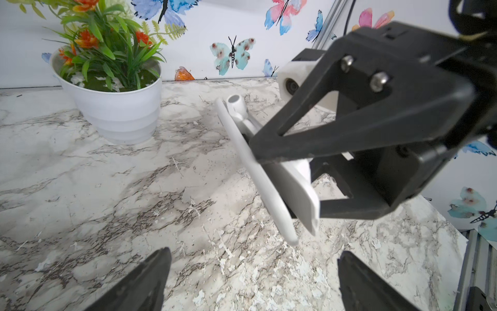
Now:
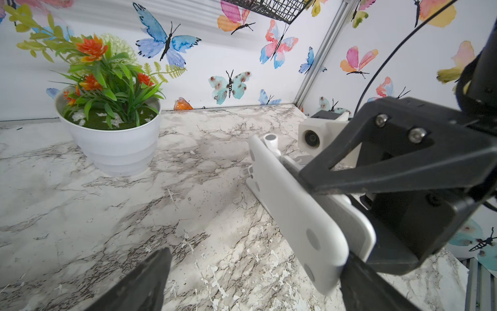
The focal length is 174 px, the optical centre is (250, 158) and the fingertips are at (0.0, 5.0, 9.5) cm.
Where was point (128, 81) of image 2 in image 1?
[126, 38]
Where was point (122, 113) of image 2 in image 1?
[122, 76]
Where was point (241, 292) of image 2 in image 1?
[246, 253]
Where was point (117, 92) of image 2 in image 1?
[115, 51]
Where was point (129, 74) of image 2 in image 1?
[126, 29]
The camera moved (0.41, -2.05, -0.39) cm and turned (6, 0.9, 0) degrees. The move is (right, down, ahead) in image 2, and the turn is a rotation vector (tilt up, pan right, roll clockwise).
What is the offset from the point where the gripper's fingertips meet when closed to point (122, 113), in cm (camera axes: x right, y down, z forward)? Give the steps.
In image 1: (122, 76)
Lens distortion: small, but non-square pixels can throw off triangulation
Depth by eye ≈ 24.9 cm
Right of the camera ≈ -18.3 cm
Down from the camera ≈ -6.1 cm
From the fingertips = (right, down, depth) - fingertips = (-18.3, -6.1, 24.9) - (0.0, 5.0, 9.5) = (-18.3, -11.1, 15.4) cm
Between the fingers? no
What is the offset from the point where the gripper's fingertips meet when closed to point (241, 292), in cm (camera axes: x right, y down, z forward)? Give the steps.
In image 1: (246, 253)
Lens distortion: small, but non-square pixels can throw off triangulation
Depth by eye ≈ 26.1 cm
Right of the camera ≈ -1.5 cm
Down from the camera ≈ 18.8 cm
From the fingertips = (right, down, depth) - fingertips = (-1.5, 18.8, 26.1) - (0.0, 5.0, 9.5) = (-1.5, 13.8, 16.6) cm
Between the fingers? no
